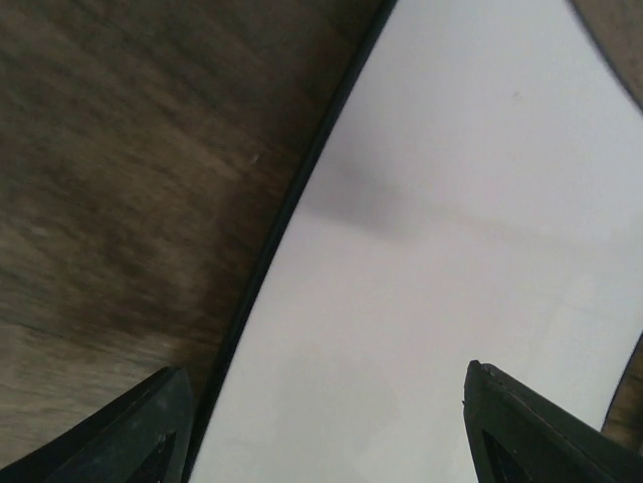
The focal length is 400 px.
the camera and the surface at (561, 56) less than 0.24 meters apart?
Yes
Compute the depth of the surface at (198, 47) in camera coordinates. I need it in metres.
0.099 meters.
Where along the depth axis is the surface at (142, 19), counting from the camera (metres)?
Roughly 0.092 meters.
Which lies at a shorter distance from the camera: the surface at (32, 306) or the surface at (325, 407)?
The surface at (32, 306) is the nearer one.
